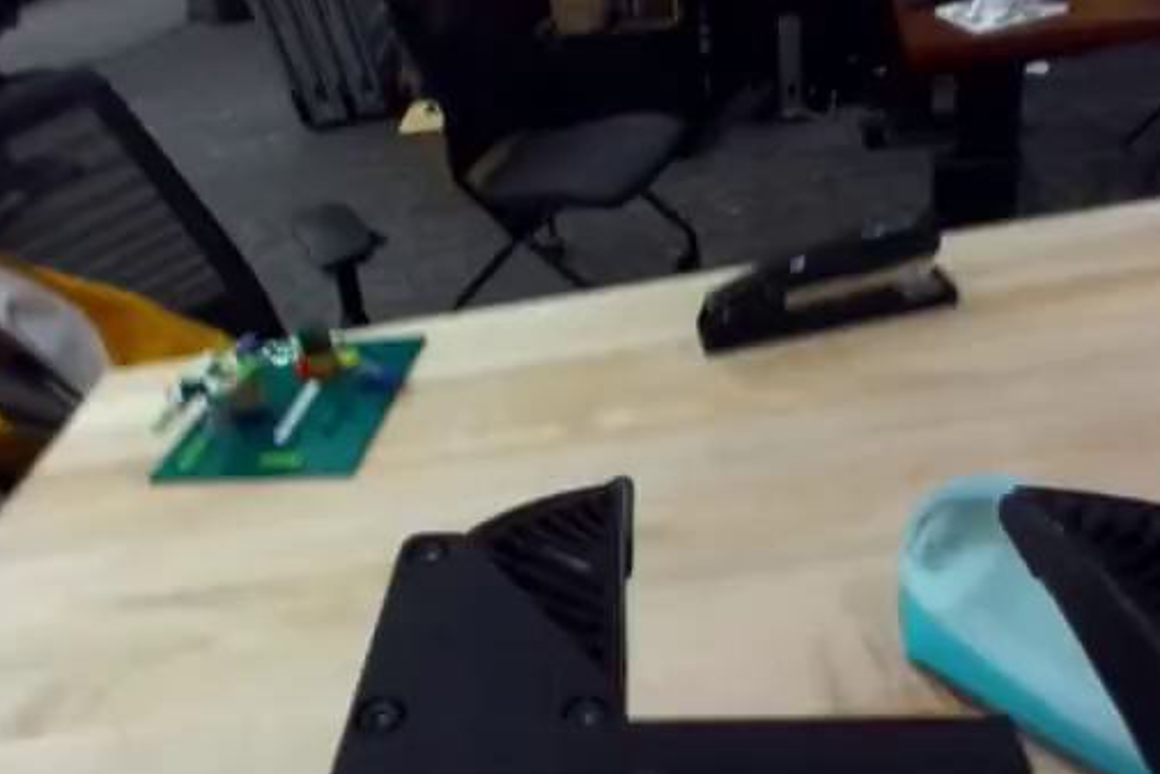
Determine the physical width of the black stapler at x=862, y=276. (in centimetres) 5.6 centimetres.
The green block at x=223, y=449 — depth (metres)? 0.583 metres.
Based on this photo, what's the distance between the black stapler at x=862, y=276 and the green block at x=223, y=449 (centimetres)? 45.7 centimetres.
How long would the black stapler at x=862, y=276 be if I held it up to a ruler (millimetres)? 161 millimetres.
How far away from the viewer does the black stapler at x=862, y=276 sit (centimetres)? 57.0 centimetres.
